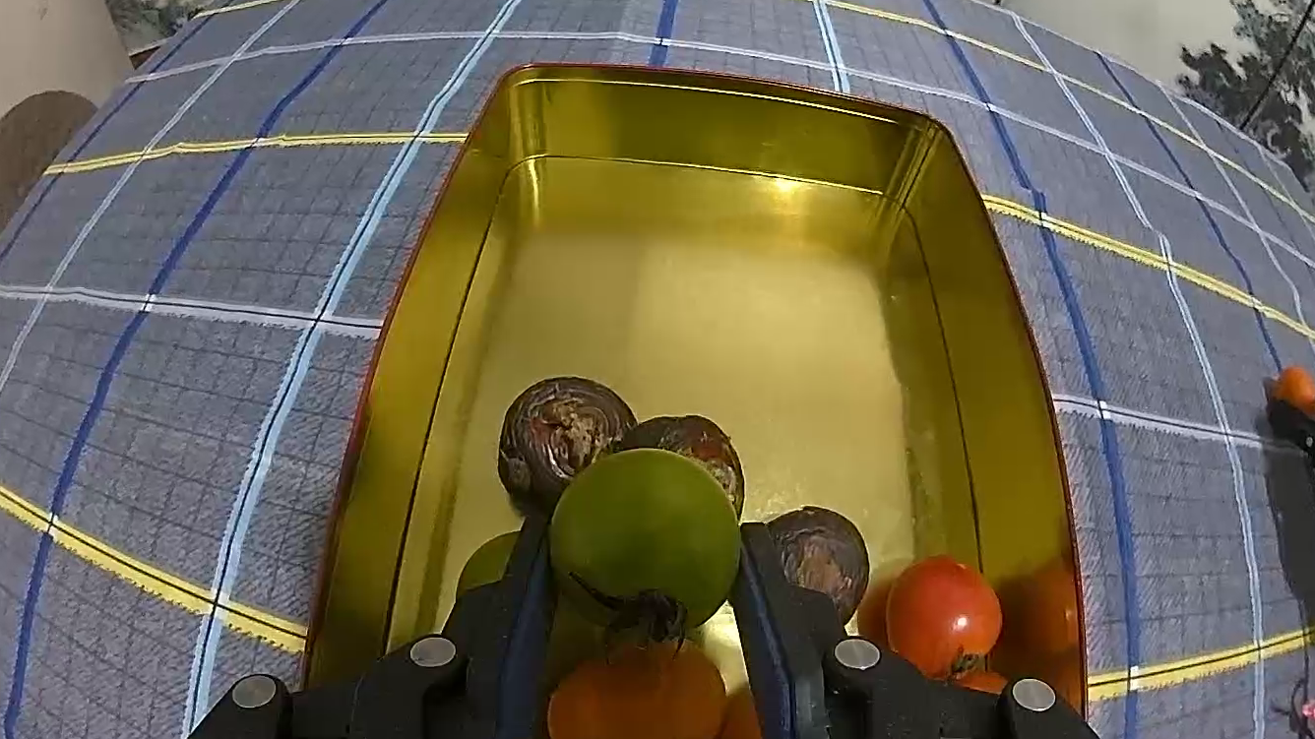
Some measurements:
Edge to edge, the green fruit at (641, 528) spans 0.033 meters.
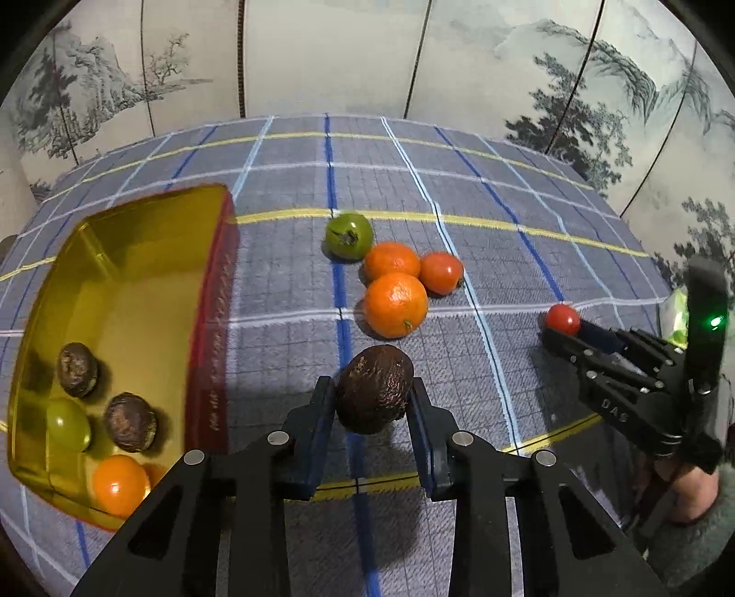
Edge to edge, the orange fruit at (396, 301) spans 0.040 meters.
